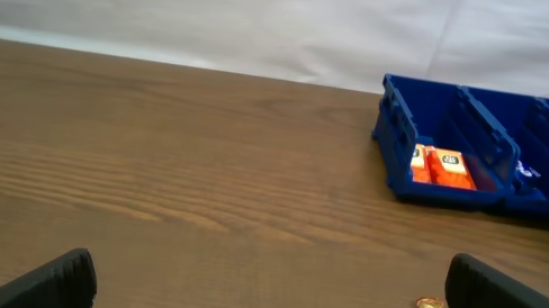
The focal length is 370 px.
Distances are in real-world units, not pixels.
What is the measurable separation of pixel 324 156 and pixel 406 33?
0.24 m

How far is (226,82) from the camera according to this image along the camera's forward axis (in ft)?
1.87

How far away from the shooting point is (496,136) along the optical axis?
36.8cm

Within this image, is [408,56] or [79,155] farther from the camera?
[408,56]

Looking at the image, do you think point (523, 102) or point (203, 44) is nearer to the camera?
point (523, 102)

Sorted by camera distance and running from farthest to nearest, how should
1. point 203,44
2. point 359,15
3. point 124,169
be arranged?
point 203,44 > point 359,15 > point 124,169

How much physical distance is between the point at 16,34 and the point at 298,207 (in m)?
0.58

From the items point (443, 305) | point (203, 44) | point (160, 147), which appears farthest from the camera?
point (203, 44)

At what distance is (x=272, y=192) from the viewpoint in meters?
0.37

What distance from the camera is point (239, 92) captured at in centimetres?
54.6

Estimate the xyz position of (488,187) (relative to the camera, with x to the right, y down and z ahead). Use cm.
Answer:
(21.3, 3.3, 37.0)

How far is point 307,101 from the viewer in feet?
1.82

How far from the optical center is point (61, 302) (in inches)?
3.37

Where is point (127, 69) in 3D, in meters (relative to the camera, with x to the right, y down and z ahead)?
(-0.233, -0.135, 0.565)

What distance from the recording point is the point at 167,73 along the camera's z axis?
1.867 ft

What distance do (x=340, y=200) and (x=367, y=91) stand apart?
10.96 inches

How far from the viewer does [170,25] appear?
56.6cm

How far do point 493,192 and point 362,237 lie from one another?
14.1 centimetres

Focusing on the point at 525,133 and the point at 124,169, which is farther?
the point at 525,133

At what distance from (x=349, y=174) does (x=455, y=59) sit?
0.933ft

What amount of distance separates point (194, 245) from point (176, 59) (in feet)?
1.27

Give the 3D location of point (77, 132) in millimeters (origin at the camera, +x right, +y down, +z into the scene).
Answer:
(-227, -25, 410)

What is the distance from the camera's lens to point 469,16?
514 millimetres
